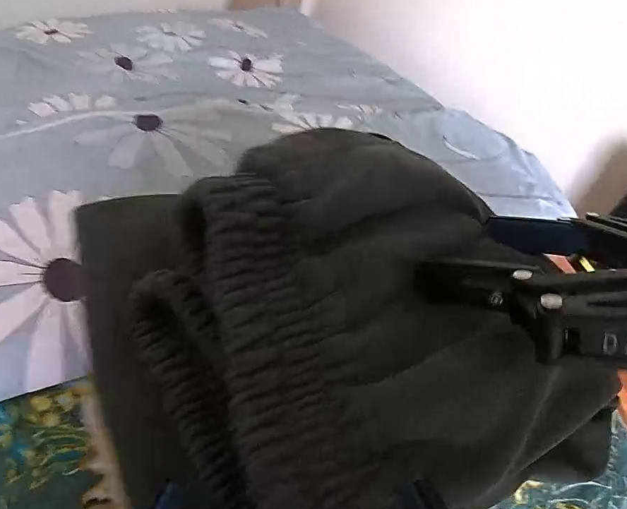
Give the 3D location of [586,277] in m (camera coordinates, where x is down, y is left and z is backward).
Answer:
(0.002, -0.094, -0.130)

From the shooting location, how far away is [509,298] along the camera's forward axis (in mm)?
140

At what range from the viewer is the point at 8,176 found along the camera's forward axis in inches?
15.11

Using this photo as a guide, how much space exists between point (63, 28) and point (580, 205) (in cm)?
162.4

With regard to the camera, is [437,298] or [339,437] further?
[437,298]

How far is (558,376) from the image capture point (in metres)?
0.159

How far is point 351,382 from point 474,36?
72.28 inches

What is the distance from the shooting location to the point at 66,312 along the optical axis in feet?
0.944

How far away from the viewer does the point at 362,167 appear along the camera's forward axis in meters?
0.157

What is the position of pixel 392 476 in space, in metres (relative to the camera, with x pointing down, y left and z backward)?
(0.063, -0.024, -0.113)

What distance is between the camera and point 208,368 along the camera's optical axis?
0.441 ft

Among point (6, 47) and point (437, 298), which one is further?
point (6, 47)

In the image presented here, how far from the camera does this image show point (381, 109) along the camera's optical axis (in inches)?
27.74

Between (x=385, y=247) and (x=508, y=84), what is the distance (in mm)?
1662

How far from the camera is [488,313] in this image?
15.8cm

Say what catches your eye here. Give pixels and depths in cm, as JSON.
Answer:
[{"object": "folded dark grey garment", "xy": [315, 332], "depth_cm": 12.7}]

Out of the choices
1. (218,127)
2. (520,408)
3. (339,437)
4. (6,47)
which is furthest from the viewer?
(6,47)

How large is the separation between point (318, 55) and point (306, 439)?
912 mm
